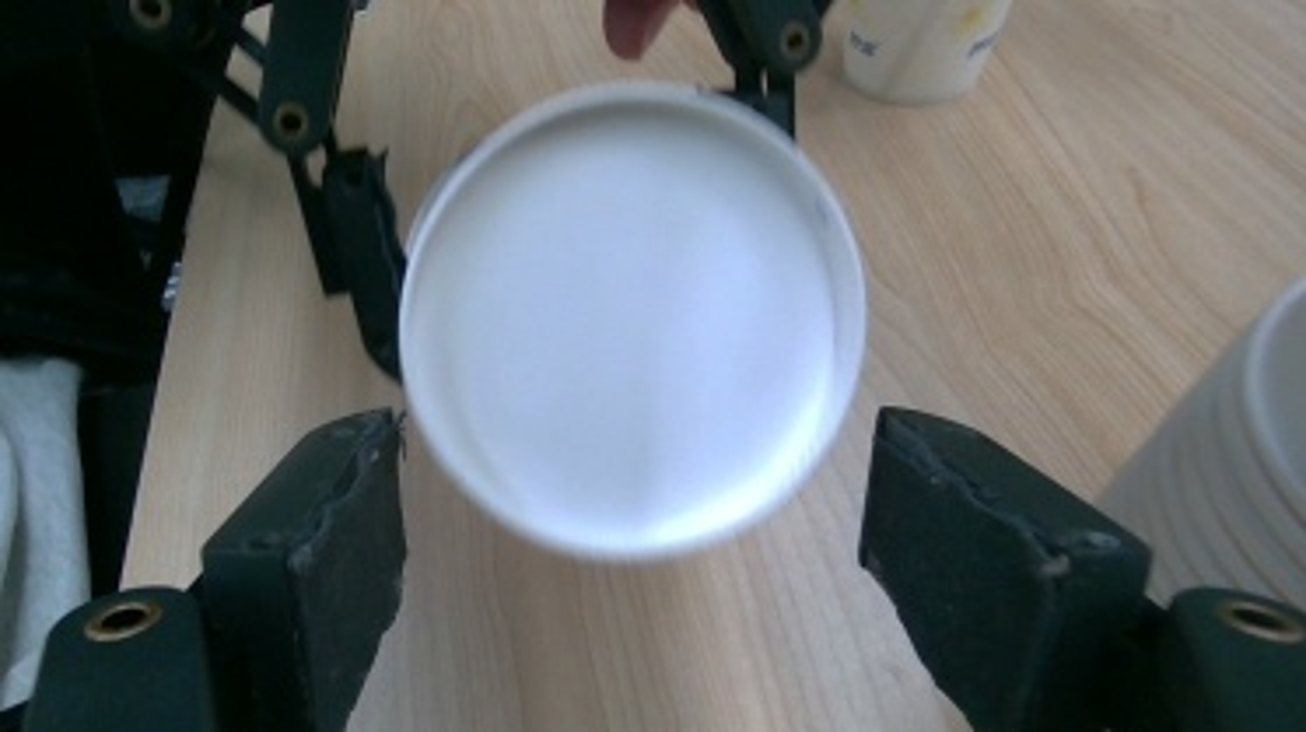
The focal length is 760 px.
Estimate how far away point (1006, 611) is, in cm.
7.2
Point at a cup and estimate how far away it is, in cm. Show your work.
Position in the image: (631, 313)
Edges: (631, 85), (631, 558)
Span in the image = 558 - 85 = 473 px
Real span ~ 7.2 cm
Distance = focal length * real span / span in the image = 760 * 7.2 / 473 = 11.6 cm
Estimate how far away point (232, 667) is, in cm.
6.8
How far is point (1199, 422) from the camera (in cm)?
11.9
